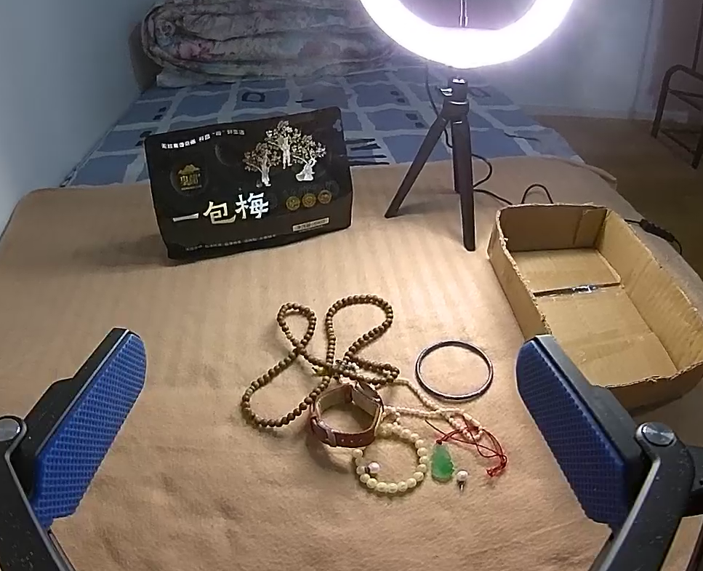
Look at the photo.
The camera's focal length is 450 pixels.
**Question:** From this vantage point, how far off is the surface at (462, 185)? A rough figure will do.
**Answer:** Looking through the camera, the surface at (462, 185) is about 53 centimetres away.

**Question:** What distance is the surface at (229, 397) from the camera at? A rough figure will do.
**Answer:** Relative to the camera, the surface at (229, 397) sits at a depth of 38 centimetres.

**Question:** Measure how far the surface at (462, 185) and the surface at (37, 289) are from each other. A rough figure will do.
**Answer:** The surface at (37, 289) lies at a distance from the surface at (462, 185) of about 54 centimetres.

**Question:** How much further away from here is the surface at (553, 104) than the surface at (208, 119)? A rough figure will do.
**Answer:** The offset in depth of the surface at (553, 104) relative to the surface at (208, 119) is 93 centimetres.

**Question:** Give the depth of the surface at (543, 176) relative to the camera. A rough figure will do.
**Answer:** The distance between the camera and the surface at (543, 176) comes out to 69 centimetres.

